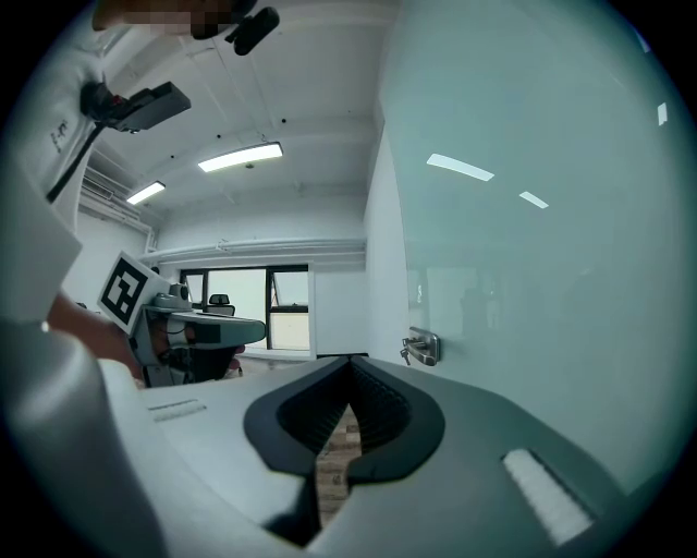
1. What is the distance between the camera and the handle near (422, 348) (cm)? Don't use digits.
Forty-two centimetres
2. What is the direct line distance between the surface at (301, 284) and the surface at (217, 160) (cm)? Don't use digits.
Two hundred thirty-nine centimetres
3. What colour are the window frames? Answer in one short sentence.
The window frames are black.
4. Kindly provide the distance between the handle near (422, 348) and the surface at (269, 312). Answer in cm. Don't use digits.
Three hundred twenty-two centimetres
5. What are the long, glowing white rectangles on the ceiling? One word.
Lights
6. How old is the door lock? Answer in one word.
Unknown
